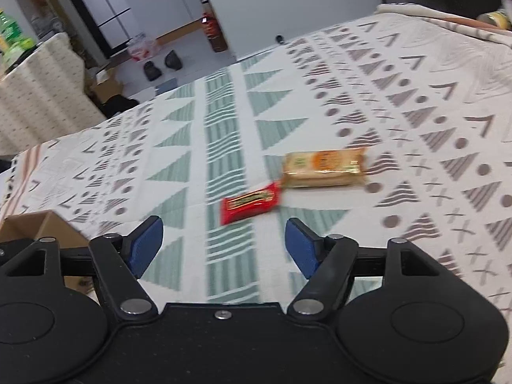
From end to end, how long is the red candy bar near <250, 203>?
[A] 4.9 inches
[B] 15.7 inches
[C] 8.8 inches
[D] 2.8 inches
[D] 2.8 inches

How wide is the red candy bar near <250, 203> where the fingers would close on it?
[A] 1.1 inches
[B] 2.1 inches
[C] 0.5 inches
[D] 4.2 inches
[A] 1.1 inches

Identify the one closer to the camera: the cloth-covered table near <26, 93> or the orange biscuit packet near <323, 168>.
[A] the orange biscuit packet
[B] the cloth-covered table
[A] the orange biscuit packet

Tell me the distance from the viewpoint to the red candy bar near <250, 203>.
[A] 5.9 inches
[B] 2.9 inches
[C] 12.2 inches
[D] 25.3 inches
[C] 12.2 inches

